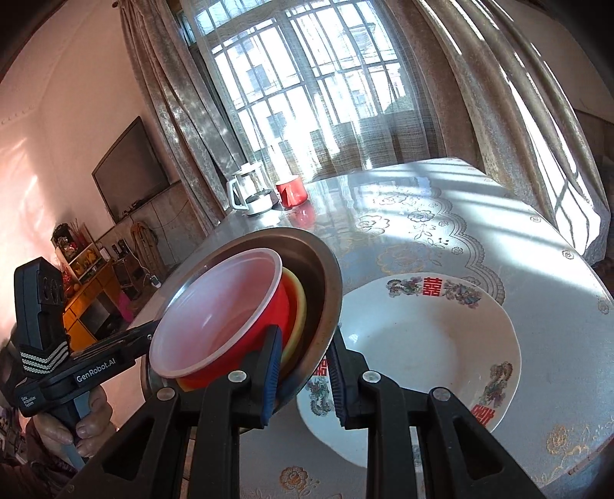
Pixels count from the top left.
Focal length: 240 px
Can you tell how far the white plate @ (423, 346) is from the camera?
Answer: 212 mm
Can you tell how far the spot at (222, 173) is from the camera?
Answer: 1125 mm
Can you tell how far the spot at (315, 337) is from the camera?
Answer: 108 mm
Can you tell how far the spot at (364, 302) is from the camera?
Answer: 247 mm
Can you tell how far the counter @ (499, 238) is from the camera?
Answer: 292 mm
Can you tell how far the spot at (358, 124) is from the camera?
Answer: 932 mm
